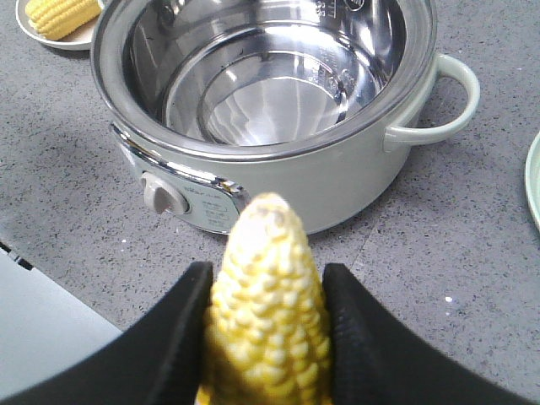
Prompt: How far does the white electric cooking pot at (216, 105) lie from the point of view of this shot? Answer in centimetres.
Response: 39.0

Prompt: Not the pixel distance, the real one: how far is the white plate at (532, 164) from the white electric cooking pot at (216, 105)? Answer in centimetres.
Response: 27.3

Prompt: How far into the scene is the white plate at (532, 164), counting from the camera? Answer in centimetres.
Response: 33.4

